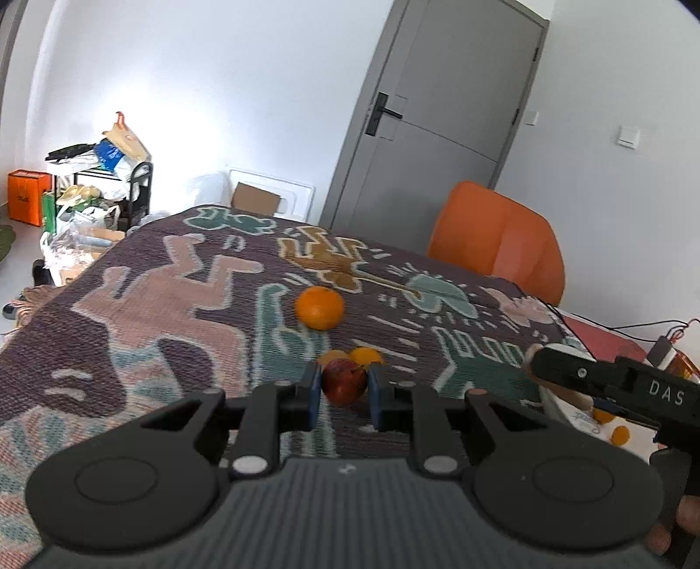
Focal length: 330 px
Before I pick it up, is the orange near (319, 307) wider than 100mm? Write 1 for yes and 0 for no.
0
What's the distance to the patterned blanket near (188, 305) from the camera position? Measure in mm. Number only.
261
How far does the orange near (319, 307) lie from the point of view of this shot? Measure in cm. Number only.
28
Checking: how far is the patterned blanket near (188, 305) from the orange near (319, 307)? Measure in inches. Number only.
5
